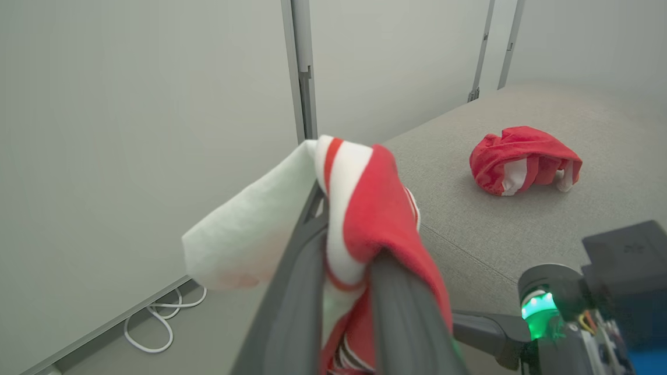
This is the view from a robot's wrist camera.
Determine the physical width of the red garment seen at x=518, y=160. 3.7 in wide.
